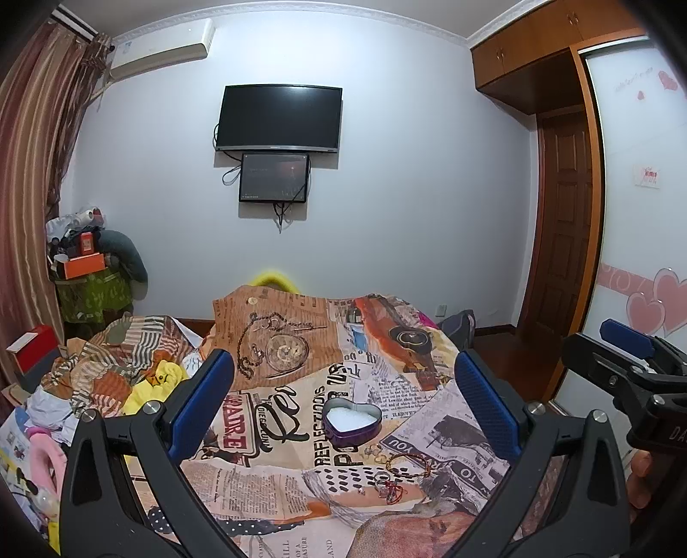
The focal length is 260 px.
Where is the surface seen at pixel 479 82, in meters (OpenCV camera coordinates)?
(1.050, -1.503, 1.427)

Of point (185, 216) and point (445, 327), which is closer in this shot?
point (185, 216)

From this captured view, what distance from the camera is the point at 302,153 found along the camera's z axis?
1.398 meters

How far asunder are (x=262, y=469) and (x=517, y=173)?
94.78 inches

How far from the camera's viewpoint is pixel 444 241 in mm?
1755

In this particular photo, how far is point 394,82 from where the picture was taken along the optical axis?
55.34 inches

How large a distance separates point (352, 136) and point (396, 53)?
79.9 centimetres

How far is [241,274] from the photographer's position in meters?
1.553

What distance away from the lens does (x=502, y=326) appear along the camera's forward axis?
2095 mm

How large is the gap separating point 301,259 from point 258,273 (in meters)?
0.281

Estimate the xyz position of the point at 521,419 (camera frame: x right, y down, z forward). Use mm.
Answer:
(57, 46, 61)

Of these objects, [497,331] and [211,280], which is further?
[497,331]

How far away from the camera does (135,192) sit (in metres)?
1.264

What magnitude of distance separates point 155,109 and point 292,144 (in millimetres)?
1054

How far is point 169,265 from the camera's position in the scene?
1.434 metres

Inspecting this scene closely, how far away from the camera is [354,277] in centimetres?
170.2

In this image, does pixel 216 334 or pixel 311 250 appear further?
pixel 311 250
